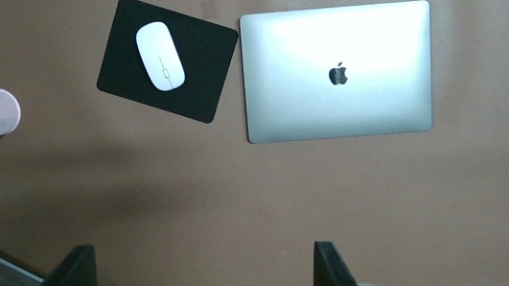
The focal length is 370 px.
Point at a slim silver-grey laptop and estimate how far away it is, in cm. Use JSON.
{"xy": [336, 72], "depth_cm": 60.4}
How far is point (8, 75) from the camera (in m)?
0.633
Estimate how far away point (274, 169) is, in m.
0.633
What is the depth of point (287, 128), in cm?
61.9
